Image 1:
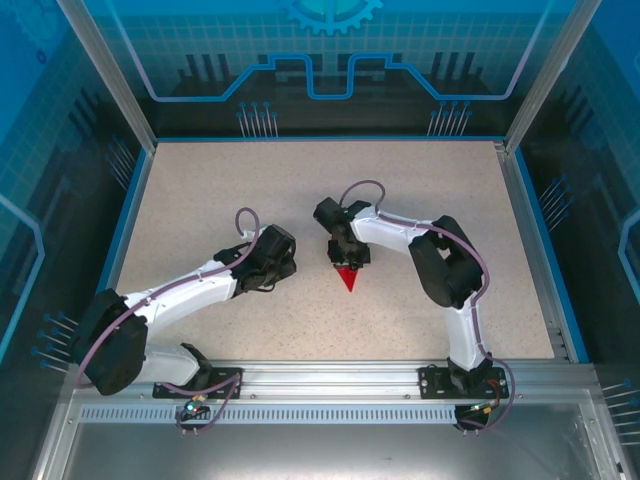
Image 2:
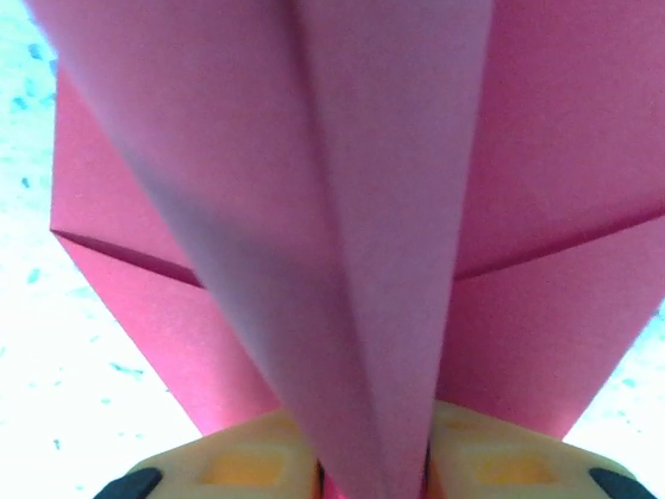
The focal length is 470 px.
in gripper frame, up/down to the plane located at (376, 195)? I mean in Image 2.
6.0 centimeters up
